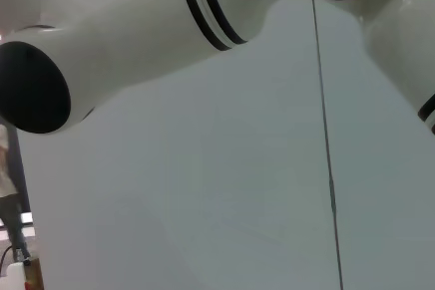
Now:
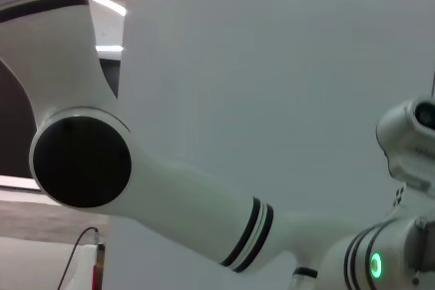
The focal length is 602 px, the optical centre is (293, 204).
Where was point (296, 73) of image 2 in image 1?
hidden
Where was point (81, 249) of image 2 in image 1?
[6, 273]
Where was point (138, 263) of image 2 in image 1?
[72, 240]
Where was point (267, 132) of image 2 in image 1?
[167, 83]
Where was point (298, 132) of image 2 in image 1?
[197, 76]
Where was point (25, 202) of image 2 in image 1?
out of view
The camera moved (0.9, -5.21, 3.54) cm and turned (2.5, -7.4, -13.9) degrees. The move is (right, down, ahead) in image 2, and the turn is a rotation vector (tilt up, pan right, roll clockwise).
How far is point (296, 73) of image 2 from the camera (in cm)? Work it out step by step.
In image 1: hidden, so can't triangulate
Depth by eye ≈ 75.3 cm
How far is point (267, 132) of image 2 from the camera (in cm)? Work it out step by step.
In image 1: (167, 83)
Lens distortion: small
Without the rotation = (167, 83) rotated by (-2.5, 7.4, 13.9) degrees = (275, 95)
Shift in y = 95 - 132 = -37 px
Pixels from centre = 95 - 204 = -109 px
Depth = (focal length · move down - pixels from centre · move ahead) / shift = (602 · (-5.21) - (-109) · 3.54) / (-37) = (-3136.42 - (-385.86)) / (-37) = -2750.56 / (-37) = 74.3 cm
